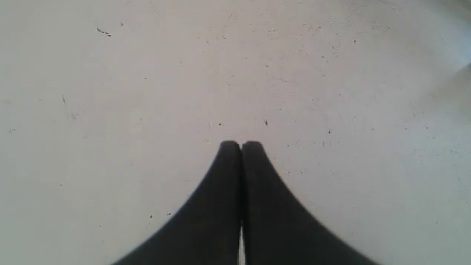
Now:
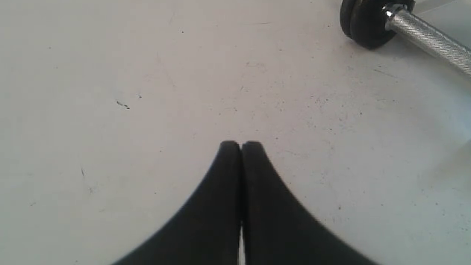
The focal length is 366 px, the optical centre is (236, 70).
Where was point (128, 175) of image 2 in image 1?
[112, 103]
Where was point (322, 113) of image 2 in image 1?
[314, 41]
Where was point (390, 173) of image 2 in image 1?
[382, 99]
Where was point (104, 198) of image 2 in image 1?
[87, 126]
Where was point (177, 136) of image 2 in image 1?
[162, 64]
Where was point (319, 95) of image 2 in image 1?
[312, 23]
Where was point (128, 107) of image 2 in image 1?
[109, 35]
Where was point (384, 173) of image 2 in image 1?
[376, 99]
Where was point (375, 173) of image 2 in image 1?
[366, 99]
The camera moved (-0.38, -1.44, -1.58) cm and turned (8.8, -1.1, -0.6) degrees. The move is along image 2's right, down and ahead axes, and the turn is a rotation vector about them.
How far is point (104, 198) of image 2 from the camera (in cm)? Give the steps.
In image 1: (87, 126)
Lens distortion: small
With the camera's turn undone = (87, 126) rotated by (-8.8, 1.1, 0.6) degrees = (89, 183)
Parallax in x = 89 − 104 = -15 px
Pixels from centre = 89 − 236 = -147 px
Depth = (focal length × move right − pixels from centre × move ahead) ÷ parallax = (366 × (-0.38) − (-147) × (-1.58)) ÷ (-15) = (-139.08 − 232.26) ÷ (-15) = -371.34 ÷ (-15) = 24.8 cm
